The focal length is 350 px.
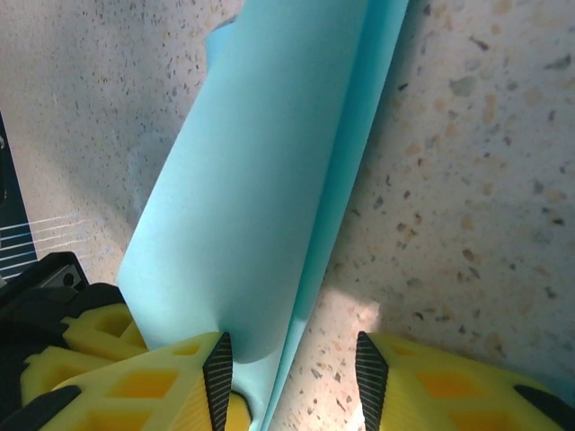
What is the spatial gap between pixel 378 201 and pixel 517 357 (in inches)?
1.67

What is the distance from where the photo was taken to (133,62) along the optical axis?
0.161 metres

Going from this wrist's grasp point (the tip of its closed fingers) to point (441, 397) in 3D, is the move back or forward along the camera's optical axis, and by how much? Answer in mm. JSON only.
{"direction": "back", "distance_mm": 32}

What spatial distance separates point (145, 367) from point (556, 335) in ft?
0.257

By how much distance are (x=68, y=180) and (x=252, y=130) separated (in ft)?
0.971

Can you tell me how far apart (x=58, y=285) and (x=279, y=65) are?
0.448 feet

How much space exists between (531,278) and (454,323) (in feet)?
0.065

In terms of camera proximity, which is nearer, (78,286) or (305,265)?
(305,265)

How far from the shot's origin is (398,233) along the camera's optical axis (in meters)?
0.082

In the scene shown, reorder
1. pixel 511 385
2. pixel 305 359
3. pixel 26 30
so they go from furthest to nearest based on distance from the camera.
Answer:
1. pixel 26 30
2. pixel 305 359
3. pixel 511 385

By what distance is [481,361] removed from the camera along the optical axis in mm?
75

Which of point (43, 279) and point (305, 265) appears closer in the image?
point (305, 265)

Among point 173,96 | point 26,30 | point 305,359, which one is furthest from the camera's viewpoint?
point 26,30

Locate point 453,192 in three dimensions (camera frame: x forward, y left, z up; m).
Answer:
(0.071, -0.033, 0.005)

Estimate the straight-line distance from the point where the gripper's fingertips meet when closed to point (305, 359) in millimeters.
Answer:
30

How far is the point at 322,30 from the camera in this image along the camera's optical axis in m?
0.070

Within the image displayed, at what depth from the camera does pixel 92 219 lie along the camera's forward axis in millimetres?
277

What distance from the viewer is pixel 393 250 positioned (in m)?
0.084

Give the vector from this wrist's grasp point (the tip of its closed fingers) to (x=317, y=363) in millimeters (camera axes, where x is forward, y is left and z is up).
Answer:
(22, -8, -13)

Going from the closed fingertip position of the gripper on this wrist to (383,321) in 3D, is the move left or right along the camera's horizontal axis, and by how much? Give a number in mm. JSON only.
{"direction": "right", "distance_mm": 23}

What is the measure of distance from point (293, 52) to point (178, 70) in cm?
8.0

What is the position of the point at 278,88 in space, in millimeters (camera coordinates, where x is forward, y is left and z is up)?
(74, 2, 27)

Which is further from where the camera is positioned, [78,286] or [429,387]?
[78,286]

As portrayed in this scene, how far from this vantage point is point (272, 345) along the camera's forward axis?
100 mm

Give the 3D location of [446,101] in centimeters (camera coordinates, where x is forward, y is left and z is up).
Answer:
(6.8, -3.0, 2.3)

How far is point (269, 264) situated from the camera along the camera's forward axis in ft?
0.291

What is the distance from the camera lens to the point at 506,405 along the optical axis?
0.057 meters
